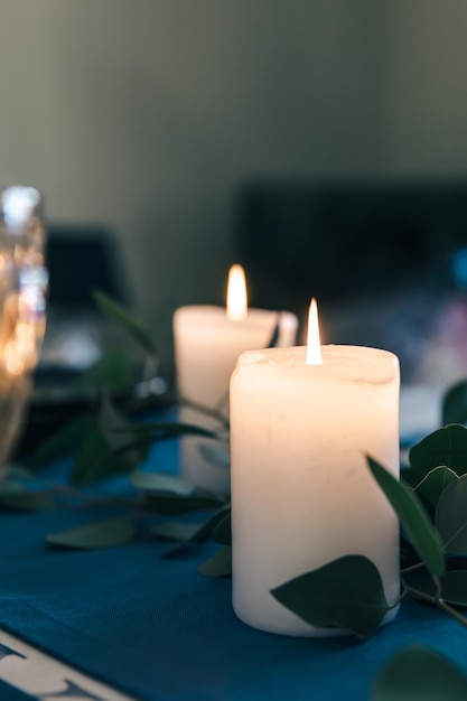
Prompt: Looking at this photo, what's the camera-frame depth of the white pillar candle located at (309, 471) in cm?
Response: 62.9 cm

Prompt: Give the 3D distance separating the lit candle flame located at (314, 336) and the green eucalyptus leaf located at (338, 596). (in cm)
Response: 11.2 cm

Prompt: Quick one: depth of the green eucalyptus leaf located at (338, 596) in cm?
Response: 60.9 cm

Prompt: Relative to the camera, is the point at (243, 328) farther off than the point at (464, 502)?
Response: yes

